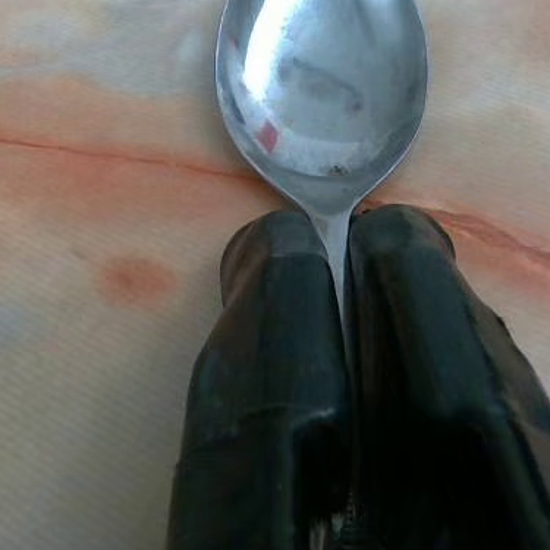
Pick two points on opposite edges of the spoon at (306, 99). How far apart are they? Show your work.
Actual size: about 4.5 cm
Edge pixels: (215, 59), (410, 144)
Size in the image = sqrt((410 - 215)^2 + (144 - 59)^2) = 213 px
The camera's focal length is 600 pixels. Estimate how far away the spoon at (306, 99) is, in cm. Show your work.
Depth = focal length * actual size / size in the image = 600 * 4.5 / 213 = 12.7 cm
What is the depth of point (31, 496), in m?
0.085
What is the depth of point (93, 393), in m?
0.092
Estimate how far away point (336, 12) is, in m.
0.127
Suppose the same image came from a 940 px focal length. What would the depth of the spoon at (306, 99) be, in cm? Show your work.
Depth = focal length * actual size / size in the image = 940 * 4.5 / 213 = 19.9 cm
